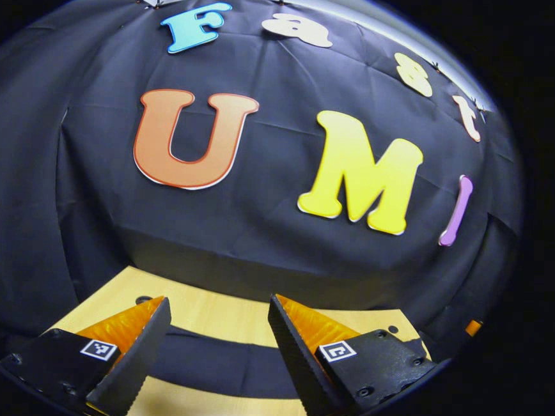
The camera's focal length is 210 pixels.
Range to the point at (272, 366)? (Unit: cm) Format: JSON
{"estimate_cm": 31.3}
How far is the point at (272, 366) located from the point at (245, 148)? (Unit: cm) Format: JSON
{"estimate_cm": 55.6}
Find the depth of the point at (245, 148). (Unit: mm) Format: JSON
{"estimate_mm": 447}
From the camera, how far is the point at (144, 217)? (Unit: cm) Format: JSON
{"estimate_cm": 43.2}
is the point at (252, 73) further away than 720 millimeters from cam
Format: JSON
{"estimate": false}
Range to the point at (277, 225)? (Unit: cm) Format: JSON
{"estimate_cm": 48.4}
